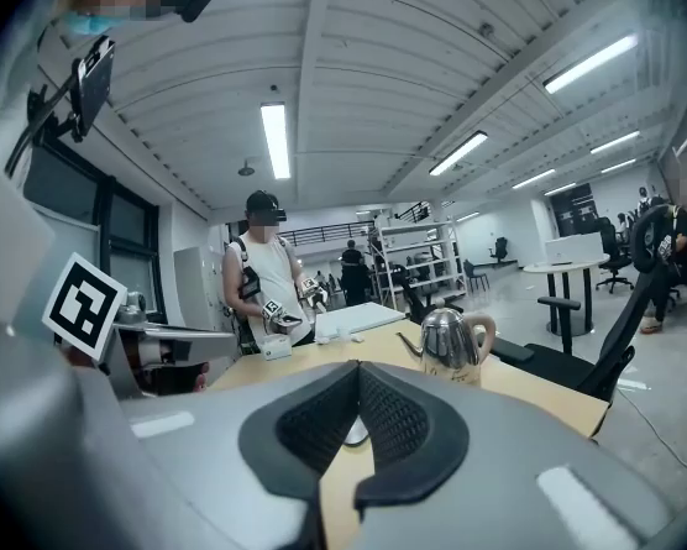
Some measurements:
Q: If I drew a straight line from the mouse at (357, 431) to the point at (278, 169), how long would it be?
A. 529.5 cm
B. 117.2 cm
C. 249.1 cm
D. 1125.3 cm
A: C.
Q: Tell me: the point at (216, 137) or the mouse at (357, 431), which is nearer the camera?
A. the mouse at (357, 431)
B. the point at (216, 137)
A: A.
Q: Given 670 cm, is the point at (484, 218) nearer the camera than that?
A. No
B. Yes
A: B.
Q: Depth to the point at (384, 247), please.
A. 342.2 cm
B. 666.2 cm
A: A.
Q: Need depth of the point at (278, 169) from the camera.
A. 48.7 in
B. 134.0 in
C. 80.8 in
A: C.
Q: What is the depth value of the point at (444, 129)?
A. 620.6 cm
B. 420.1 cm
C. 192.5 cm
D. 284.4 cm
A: C.
